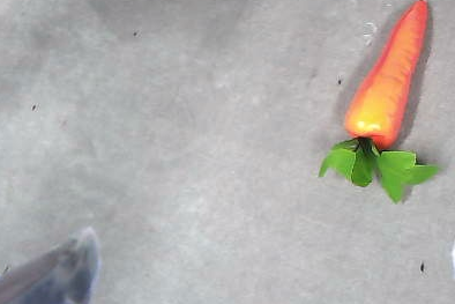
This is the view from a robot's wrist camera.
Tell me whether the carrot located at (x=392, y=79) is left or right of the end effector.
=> Right.
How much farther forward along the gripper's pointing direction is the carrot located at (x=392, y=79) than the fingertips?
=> 27.5 cm.
